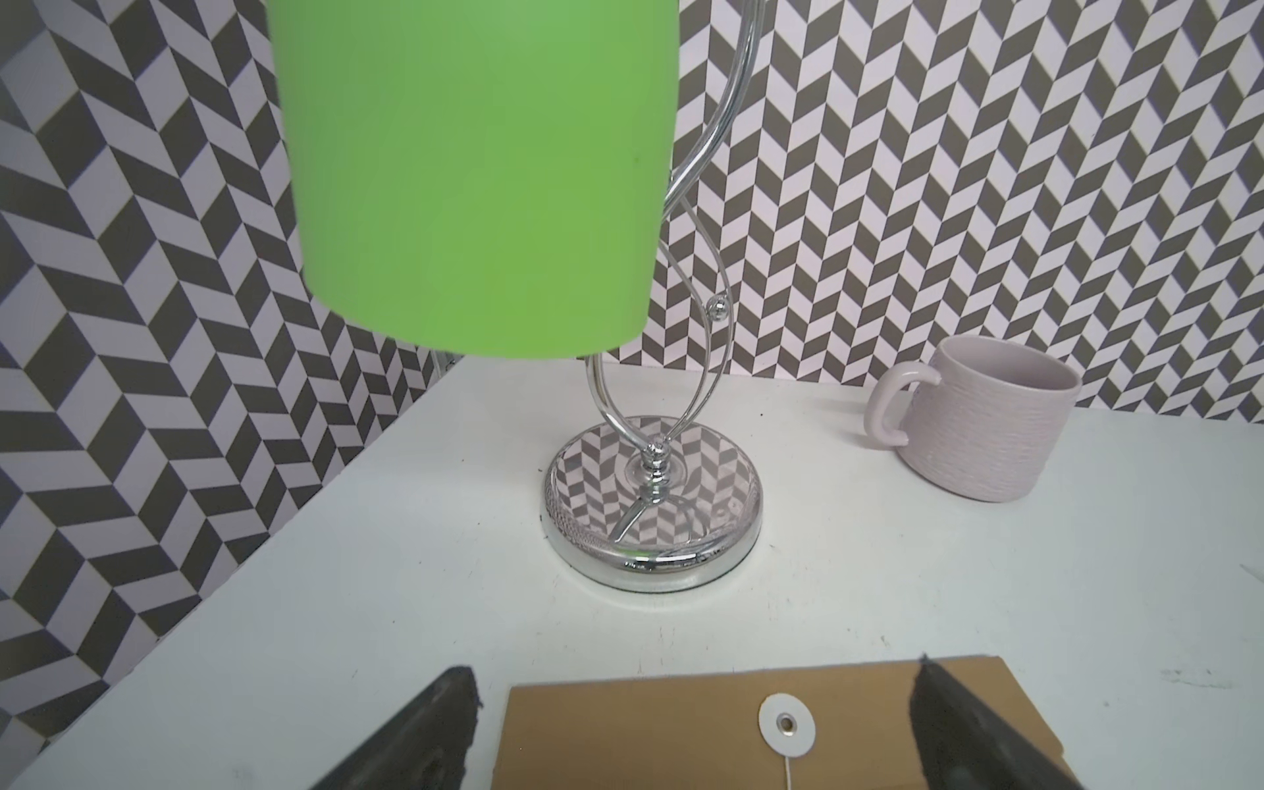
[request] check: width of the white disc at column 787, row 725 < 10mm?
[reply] no
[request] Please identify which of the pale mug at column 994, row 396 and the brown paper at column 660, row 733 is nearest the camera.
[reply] brown paper
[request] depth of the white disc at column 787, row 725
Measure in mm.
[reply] 204
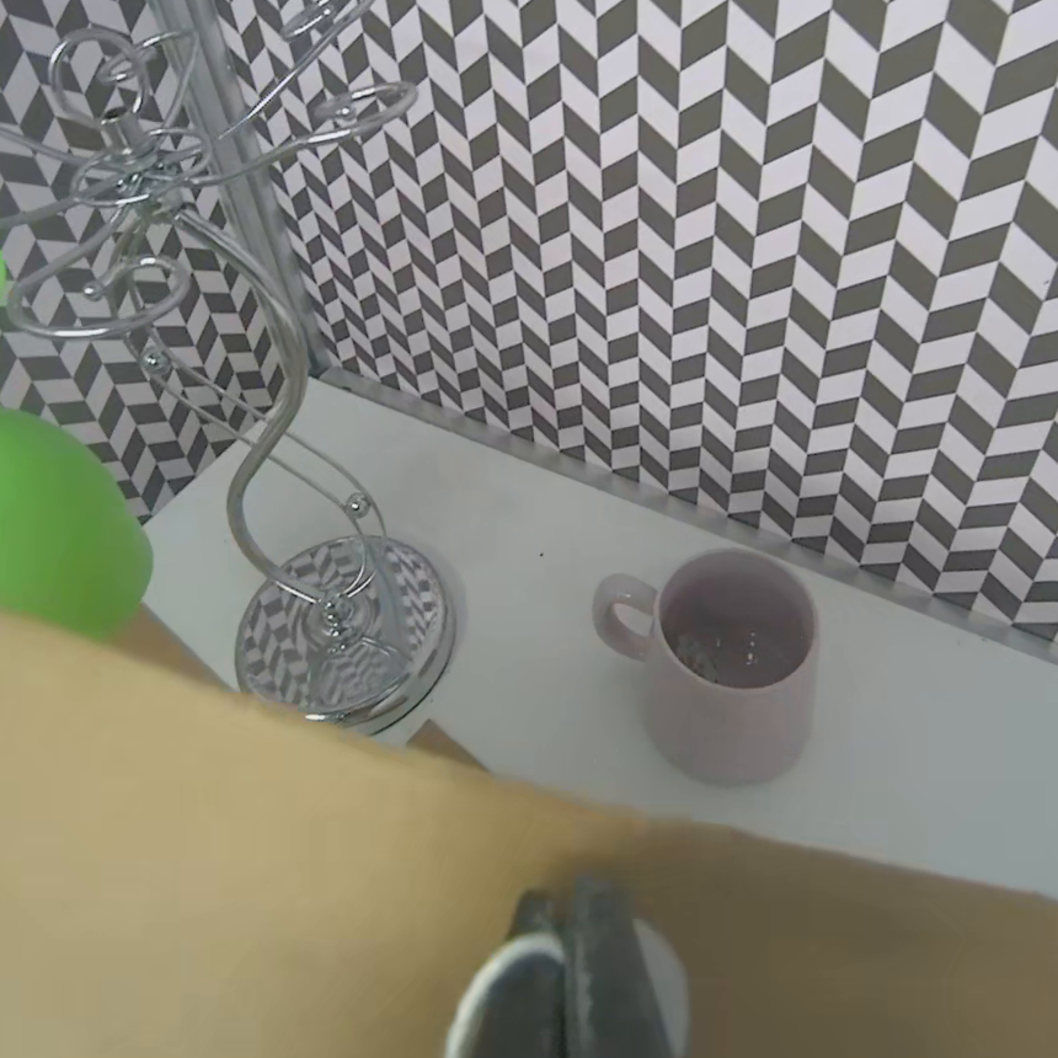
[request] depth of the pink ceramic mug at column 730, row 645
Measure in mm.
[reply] 506
